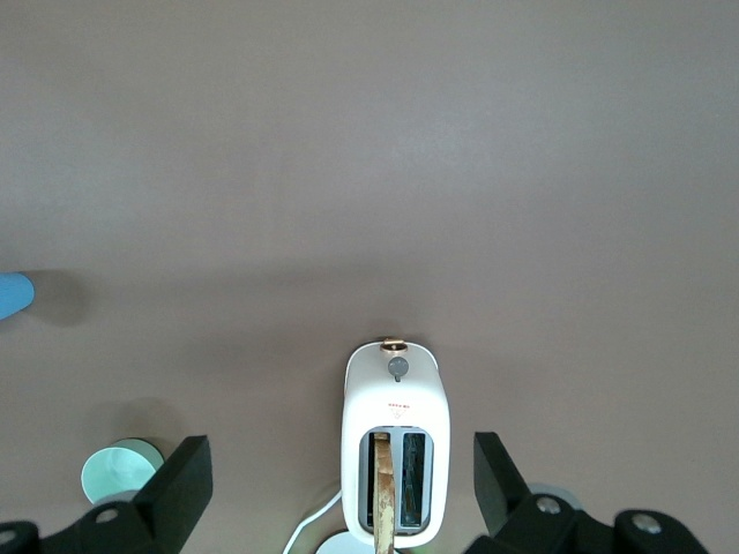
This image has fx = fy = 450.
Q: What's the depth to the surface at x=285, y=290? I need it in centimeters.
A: 66.6 centimeters
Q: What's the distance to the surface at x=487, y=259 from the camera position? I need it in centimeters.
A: 65.0 centimeters
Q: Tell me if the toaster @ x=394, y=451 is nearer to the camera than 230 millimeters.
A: nope
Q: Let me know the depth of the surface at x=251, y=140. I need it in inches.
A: 24.6 inches
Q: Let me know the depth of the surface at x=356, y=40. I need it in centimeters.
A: 59.6 centimeters
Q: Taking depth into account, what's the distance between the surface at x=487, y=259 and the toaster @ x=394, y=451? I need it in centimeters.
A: 29.8 centimeters
